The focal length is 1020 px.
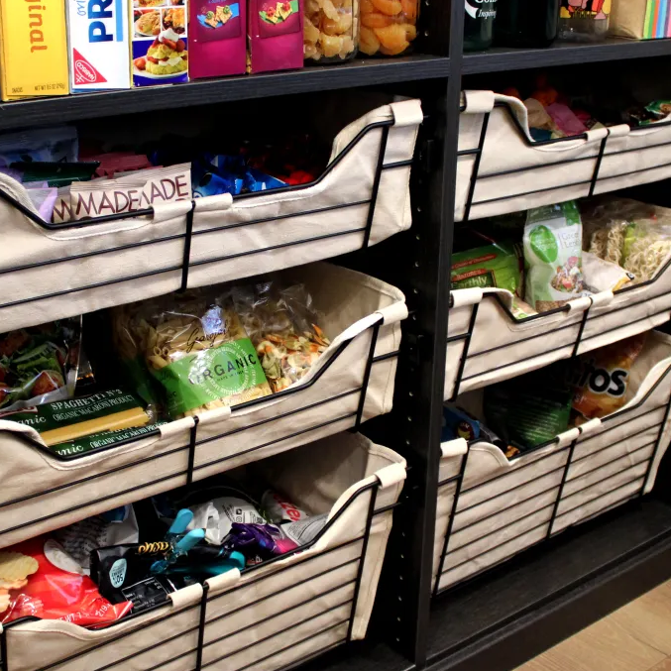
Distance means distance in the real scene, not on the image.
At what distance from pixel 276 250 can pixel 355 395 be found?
25 cm

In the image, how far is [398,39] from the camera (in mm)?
1310

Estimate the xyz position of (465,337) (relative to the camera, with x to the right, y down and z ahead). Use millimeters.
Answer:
(189, 3, 1491)

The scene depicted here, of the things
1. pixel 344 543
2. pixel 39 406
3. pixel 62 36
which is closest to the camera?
pixel 62 36

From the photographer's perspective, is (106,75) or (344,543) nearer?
(106,75)

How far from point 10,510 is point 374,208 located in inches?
22.8

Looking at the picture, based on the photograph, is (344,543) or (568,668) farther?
(568,668)

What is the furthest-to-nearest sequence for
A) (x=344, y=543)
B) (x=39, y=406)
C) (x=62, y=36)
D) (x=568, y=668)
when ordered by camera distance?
(x=568, y=668) → (x=344, y=543) → (x=39, y=406) → (x=62, y=36)

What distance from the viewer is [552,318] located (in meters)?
1.60

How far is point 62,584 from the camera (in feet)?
4.06

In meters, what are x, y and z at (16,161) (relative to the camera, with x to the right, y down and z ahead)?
(-0.38, -0.21, 1.22)

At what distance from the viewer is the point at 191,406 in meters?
1.27

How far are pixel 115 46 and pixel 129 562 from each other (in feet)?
2.13

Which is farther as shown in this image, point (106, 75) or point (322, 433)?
point (322, 433)

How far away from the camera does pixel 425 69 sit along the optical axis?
1291 mm

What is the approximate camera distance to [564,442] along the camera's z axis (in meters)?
1.75

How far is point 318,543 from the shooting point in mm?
1401

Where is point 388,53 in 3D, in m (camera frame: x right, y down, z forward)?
(0.07, -0.36, 1.32)

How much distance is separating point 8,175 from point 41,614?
1.71ft

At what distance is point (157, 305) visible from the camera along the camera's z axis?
1.34 m

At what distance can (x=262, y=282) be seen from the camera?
1.45 meters

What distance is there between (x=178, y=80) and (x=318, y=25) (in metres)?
0.23

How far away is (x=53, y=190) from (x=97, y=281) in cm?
13
